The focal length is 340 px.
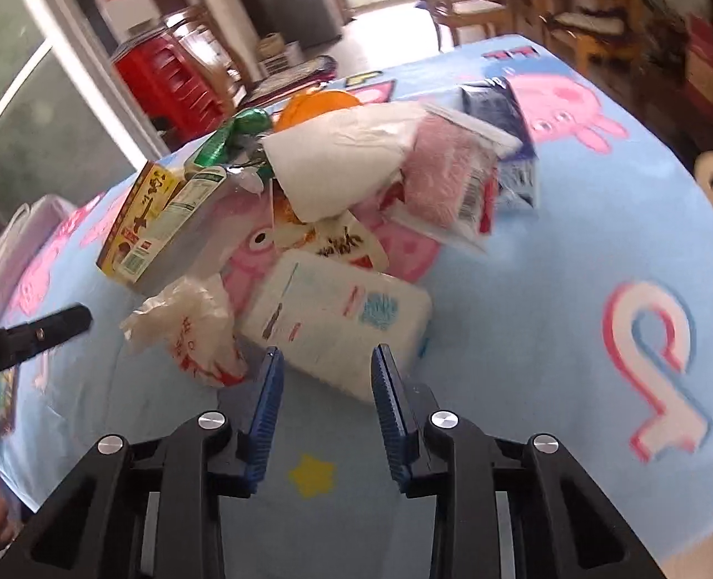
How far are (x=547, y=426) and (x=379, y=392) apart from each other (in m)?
0.112

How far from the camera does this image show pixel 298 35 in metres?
3.310

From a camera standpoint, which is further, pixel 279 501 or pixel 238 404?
pixel 279 501

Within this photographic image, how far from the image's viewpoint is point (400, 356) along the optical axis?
0.526 feet

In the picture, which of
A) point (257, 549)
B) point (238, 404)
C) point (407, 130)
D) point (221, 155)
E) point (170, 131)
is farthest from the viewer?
point (170, 131)

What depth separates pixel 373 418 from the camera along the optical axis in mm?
180

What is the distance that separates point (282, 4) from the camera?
116.91 inches

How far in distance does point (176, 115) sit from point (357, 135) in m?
1.310

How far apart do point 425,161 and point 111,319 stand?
0.339 meters

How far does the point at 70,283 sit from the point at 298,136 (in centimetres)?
43.1

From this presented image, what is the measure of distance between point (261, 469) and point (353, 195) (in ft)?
0.641

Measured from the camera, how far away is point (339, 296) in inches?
7.12

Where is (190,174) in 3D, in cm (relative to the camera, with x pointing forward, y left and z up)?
(28.2, 15.5, 10.9)

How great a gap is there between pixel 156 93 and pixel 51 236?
31.46 inches

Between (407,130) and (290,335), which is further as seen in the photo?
(407,130)

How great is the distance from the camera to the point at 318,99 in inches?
10.18

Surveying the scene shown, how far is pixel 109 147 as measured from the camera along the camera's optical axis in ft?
1.719

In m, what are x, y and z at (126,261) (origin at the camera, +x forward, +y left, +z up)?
(0.221, 0.177, 0.020)

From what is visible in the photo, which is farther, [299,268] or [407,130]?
[407,130]

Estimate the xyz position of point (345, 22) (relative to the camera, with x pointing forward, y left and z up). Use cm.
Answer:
(372.4, 6.0, 373.4)

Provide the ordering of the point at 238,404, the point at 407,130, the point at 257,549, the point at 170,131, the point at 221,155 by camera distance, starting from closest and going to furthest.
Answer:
1. the point at 238,404
2. the point at 257,549
3. the point at 407,130
4. the point at 221,155
5. the point at 170,131

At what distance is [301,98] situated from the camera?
26.1cm

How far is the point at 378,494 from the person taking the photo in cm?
15.6
